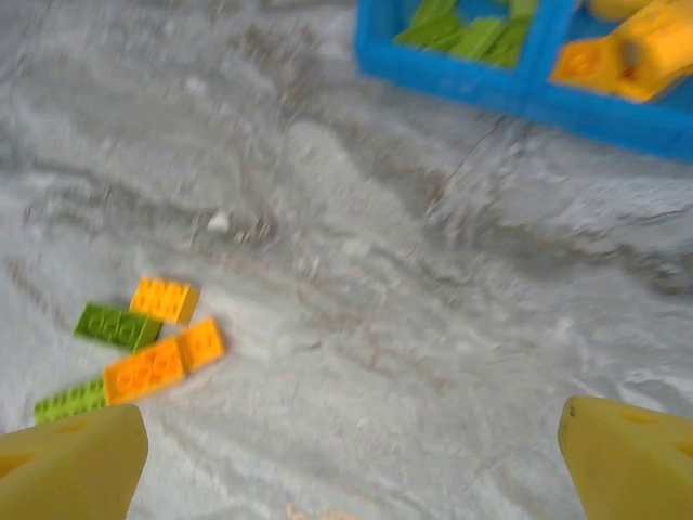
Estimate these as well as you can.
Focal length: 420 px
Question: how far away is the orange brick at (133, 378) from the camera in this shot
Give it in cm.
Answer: 33.1 cm

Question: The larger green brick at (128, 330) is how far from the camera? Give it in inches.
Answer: 13.8 in

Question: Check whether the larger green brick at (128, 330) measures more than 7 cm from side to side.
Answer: No

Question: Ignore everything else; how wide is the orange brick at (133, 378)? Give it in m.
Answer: 0.034 m

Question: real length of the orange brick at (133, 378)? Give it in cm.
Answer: 6.5 cm

